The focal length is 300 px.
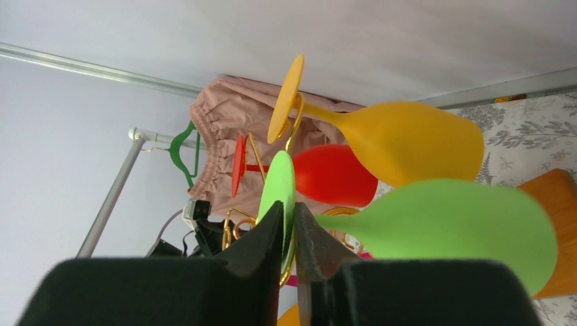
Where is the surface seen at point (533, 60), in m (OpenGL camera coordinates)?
(0.285, 0.125, -0.342)

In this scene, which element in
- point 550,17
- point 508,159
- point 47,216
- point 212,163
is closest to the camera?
point 550,17

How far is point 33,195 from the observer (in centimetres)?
79.2

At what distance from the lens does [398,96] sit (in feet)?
1.937

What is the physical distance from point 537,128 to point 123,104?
0.918m

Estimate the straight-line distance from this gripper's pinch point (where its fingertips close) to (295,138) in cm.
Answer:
67.8

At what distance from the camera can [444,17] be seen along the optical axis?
0.284 meters

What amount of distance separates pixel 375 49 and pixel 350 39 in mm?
44

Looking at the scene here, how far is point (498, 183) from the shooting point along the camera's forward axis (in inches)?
15.63

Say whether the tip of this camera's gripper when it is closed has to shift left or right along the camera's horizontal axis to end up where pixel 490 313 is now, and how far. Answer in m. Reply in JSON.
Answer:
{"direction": "right", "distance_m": 0.021}

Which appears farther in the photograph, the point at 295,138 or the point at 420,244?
the point at 295,138

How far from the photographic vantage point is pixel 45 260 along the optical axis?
0.810 meters

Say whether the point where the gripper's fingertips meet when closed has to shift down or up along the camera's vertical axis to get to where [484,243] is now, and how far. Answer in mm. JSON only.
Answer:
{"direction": "down", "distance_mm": 28}

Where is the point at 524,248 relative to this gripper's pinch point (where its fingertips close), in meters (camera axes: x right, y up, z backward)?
(0.142, -0.031, -0.026)

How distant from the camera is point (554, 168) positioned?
321mm

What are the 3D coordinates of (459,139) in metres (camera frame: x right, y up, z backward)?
(0.142, 0.023, -0.247)

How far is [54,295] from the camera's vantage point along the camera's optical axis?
3.1 centimetres

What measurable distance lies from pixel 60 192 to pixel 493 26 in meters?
1.011

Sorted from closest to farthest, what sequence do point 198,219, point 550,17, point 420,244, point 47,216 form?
1. point 420,244
2. point 550,17
3. point 198,219
4. point 47,216

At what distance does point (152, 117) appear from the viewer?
2.779ft

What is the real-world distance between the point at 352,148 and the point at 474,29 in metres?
0.186

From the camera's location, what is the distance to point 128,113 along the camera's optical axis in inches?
32.74

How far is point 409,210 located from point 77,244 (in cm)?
95.7

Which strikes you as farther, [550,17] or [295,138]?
[295,138]

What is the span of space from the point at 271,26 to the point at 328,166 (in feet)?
0.624

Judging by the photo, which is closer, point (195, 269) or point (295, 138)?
point (195, 269)

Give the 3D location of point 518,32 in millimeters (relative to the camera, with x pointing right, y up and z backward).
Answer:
(227, 134, -291)
